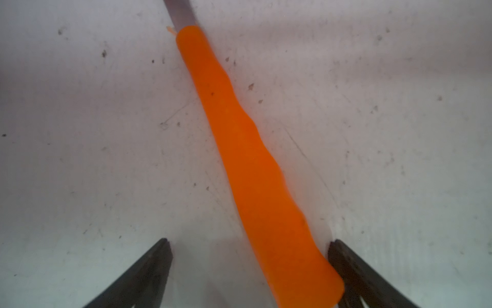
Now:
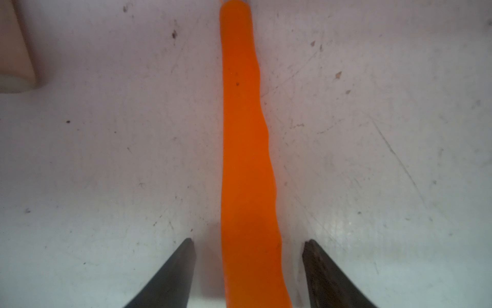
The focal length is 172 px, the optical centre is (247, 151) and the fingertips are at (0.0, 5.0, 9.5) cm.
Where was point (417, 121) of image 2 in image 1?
[323, 126]
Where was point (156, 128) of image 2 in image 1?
[87, 140]
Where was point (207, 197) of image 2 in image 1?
[135, 203]
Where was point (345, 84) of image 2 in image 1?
[257, 95]
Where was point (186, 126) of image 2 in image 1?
[115, 136]
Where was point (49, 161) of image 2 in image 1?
out of view
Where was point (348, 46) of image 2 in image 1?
[258, 61]
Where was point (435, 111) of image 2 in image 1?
[339, 117]
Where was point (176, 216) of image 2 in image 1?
[106, 223]
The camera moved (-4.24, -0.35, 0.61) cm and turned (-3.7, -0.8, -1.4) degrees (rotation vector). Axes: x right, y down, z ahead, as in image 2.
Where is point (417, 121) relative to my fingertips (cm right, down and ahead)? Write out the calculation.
In image 1: (323, 126)
Lens distortion: small
With the camera's turn undone = (323, 126) rotated by (3.7, 0.8, 1.4) degrees = (328, 116)
Parallax in x = 328 − 417 = -89 px
Pixels from centre = 328 − 247 = 81 px
Depth = (focal length × move right − pixels from centre × move ahead) ÷ parallax = (172 × (-4.24) − 81 × 0.61) ÷ (-89) = (-729.28 − 49.41) ÷ (-89) = -778.69 ÷ (-89) = 8.7 cm
Right of the camera = (x − centre x) × depth ÷ focal length = (417 − 247) × 8.7 ÷ 172 = 8.6 cm
Down from the camera = (y − centre y) × depth ÷ focal length = (121 − 151) × 8.7 ÷ 172 = -1.5 cm
Offset = (right, down, depth) − fingertips = (8.6, -1.5, 8.7) − (0.0, 5.0, 9.5) = (8.6, -6.5, -0.8) cm
Between the fingers? no
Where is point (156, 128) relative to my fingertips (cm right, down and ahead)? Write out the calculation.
In image 1: (87, 140)
Lens distortion: small
With the camera's turn undone = (87, 140) rotated by (3.7, 0.8, 1.4) degrees = (91, 125)
Parallax in x = 91 − 156 = -65 px
Pixels from centre = 91 − 247 = -156 px
Depth = (focal length × move right − pixels from centre × move ahead) ÷ parallax = (172 × (-4.24) − (-156) × 0.61) ÷ (-65) = (-729.28 − (-95.16)) ÷ (-65) = -634.12 ÷ (-65) = 9.8 cm
Right of the camera = (x − centre x) × depth ÷ focal length = (156 − 247) × 9.8 ÷ 172 = -5.2 cm
Down from the camera = (y − centre y) × depth ÷ focal length = (128 − 151) × 9.8 ÷ 172 = -1.3 cm
Offset = (right, down, depth) − fingertips = (-5.2, -1.3, 9.8) − (0.0, 5.0, 9.5) = (-5.2, -6.3, 0.3) cm
Between the fingers? no
